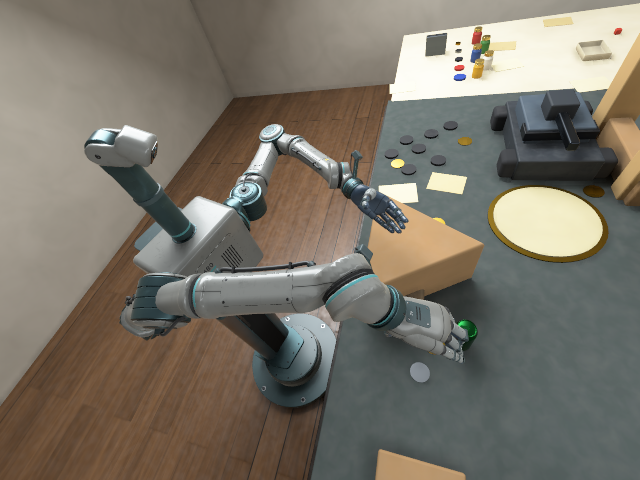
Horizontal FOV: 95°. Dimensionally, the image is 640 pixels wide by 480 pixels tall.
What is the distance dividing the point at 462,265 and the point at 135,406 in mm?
2068

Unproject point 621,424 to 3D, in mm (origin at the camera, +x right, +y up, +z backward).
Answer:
(793, -485, -766)

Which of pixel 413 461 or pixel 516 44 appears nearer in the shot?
pixel 413 461

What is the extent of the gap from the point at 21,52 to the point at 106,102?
0.586 m

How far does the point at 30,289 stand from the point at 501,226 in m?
3.031

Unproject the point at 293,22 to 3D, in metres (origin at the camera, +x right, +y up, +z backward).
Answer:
(-0.297, 2.435, -3.259)

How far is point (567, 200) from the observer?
1.189 meters

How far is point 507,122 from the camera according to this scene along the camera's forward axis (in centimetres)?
144.7

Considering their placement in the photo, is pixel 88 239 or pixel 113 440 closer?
pixel 113 440

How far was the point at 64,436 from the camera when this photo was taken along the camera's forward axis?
5.897 ft

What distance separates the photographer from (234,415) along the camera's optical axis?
65.73 inches

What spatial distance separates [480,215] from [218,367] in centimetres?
173.2

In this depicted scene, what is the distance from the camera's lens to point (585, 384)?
831mm

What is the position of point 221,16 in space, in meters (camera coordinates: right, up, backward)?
(-1.146, 2.600, -3.387)

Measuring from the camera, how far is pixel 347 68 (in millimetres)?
3516

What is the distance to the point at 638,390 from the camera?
80.0 cm

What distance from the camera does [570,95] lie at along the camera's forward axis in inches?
47.67

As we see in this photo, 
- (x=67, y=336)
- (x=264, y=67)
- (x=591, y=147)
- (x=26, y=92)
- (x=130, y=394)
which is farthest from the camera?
(x=264, y=67)

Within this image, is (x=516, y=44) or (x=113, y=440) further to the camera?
(x=516, y=44)

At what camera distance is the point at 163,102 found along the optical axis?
309.2 centimetres

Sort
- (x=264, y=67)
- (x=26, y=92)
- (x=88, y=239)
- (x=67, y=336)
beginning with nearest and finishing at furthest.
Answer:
1. (x=26, y=92)
2. (x=67, y=336)
3. (x=88, y=239)
4. (x=264, y=67)

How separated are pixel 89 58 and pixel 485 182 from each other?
3100 mm

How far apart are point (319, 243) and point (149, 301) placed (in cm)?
184.7
